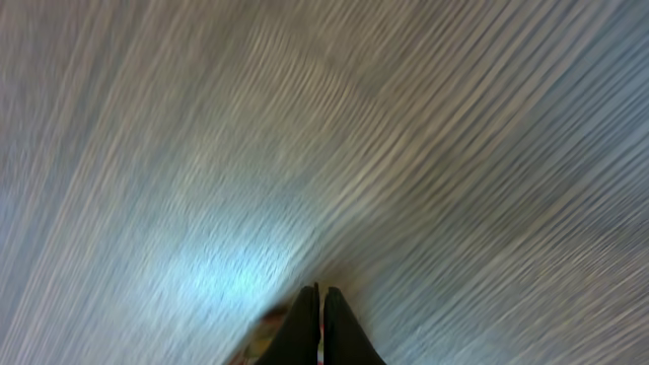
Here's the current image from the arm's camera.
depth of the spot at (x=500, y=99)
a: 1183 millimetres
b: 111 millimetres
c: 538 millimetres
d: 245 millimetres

b: 111 millimetres

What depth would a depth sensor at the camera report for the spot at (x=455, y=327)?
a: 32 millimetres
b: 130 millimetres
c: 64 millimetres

b: 130 millimetres

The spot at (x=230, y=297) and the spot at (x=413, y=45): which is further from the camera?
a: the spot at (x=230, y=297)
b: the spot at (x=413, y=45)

a: the spot at (x=230, y=297)

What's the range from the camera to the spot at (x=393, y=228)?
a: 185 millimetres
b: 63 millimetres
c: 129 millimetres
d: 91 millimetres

c: 129 millimetres

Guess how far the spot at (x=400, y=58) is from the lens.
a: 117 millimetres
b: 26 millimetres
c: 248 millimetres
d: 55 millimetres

a: 117 millimetres

